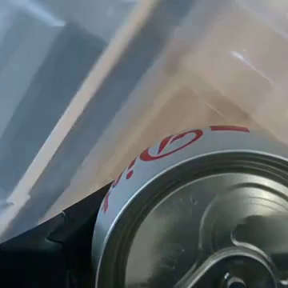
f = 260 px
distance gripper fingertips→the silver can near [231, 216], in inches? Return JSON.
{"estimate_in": 1.6}

